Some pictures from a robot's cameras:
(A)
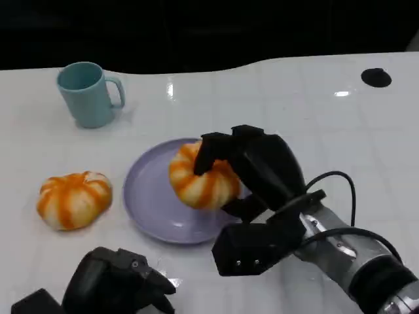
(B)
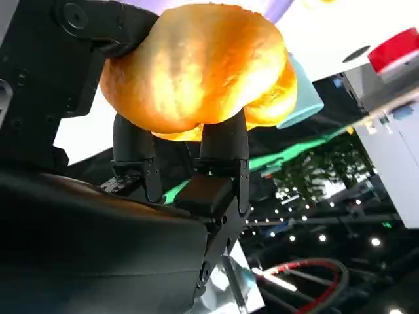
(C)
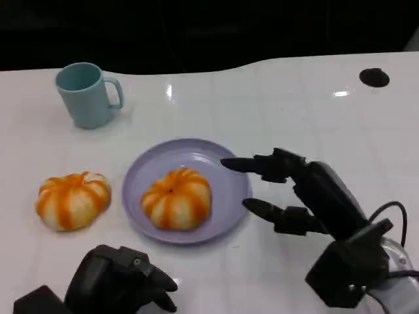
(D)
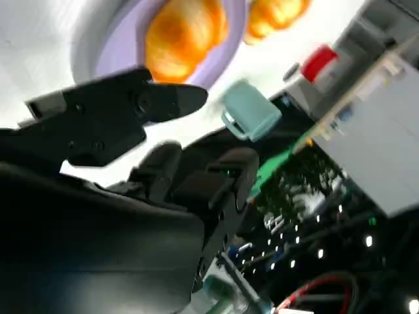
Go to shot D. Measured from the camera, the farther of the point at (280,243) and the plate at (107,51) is the point at (280,243).
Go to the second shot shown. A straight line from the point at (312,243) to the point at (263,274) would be 0.93 m long.
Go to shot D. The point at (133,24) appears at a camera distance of 0.22 m.
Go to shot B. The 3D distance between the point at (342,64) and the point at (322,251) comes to 4.14 m.
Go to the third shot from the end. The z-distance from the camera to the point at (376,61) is 0.55 m.
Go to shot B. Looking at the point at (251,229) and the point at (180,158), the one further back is the point at (251,229).
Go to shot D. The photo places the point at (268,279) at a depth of 4.22 m.
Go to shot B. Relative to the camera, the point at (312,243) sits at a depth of 4.09 m.
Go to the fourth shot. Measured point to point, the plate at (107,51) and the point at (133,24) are 0.03 m apart.
